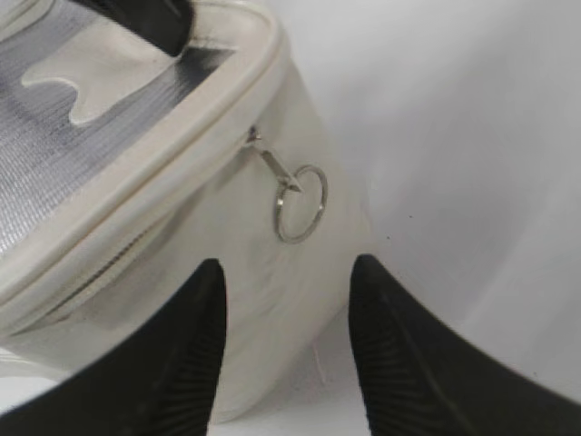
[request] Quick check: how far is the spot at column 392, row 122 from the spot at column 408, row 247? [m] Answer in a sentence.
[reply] The straight-line distance between the spot at column 392, row 122 and the spot at column 408, row 247 is 0.081 meters.
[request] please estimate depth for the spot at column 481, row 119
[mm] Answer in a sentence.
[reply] Along the camera's viewing axis, the spot at column 481, row 119 is 235 millimeters out.
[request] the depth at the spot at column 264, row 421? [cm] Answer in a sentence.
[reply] The camera is separated from the spot at column 264, row 421 by 19.9 centimeters.
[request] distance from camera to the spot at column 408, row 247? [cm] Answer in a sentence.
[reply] The distance between the lens and the spot at column 408, row 247 is 21.4 centimeters.
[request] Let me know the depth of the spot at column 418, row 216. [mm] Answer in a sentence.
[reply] The spot at column 418, row 216 sits 220 millimeters from the camera.
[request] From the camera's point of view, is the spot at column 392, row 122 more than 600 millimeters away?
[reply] No.
